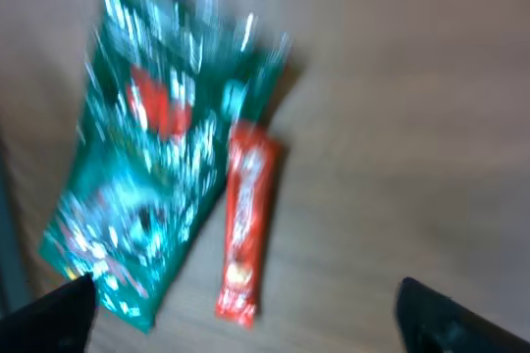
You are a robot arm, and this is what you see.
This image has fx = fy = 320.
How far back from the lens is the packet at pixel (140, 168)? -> Somewhere near 24.5cm.
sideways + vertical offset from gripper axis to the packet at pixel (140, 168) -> Go 8.2cm to the left and 2.5cm down.
